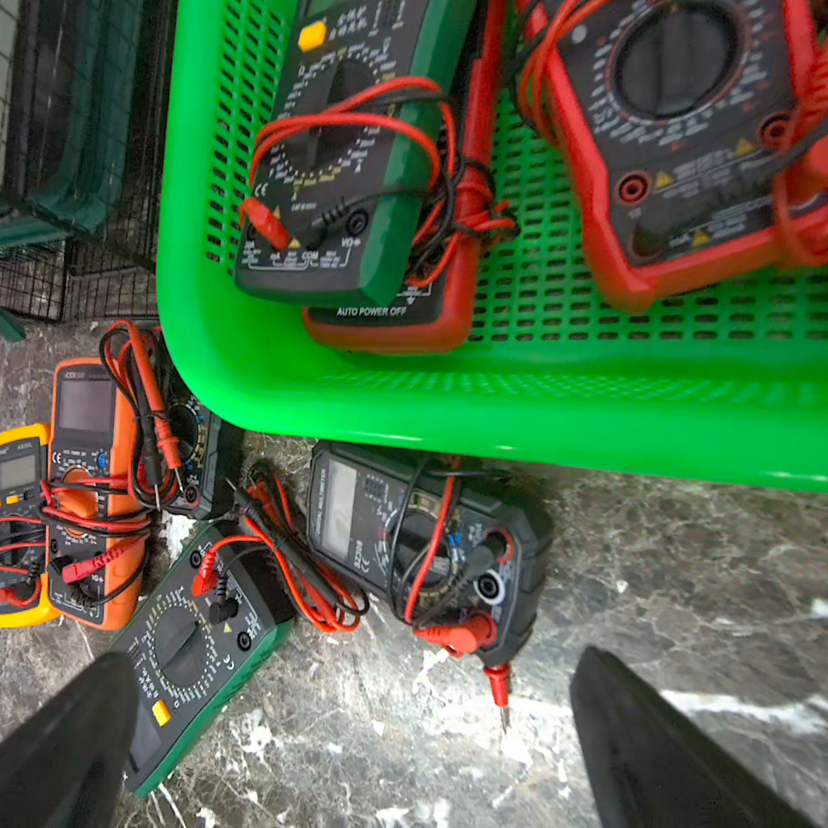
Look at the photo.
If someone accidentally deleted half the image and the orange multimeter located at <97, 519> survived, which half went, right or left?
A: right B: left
A
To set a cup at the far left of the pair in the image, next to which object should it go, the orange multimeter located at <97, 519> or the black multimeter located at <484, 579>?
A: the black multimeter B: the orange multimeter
B
